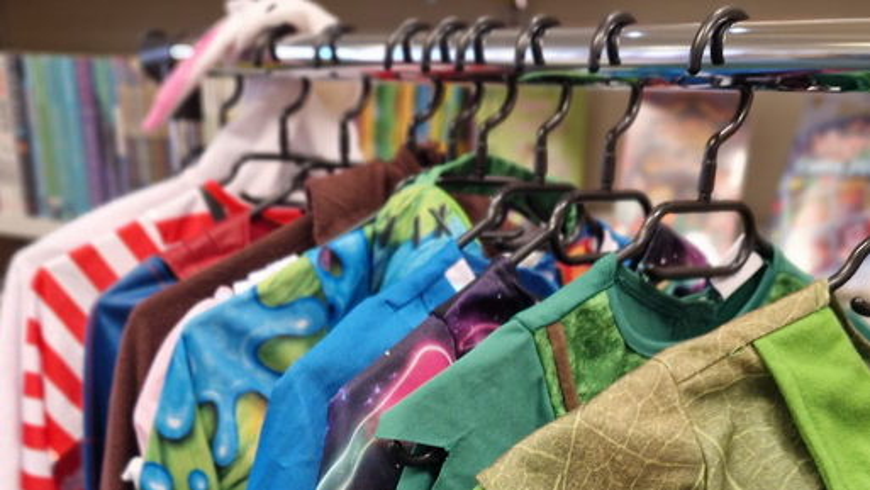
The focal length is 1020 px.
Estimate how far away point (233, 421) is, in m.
0.716
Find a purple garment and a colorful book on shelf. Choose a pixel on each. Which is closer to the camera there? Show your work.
Purple garment: at (409, 375), depth ≈ 59.6 cm
Colorful book on shelf: at (46, 136), depth ≈ 154.3 cm
Comparison: 59.6 < 154.3
Closer: purple garment
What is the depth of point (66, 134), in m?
1.534
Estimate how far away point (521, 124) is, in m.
1.257
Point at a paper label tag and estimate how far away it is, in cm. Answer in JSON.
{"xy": [738, 277], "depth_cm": 75.3}
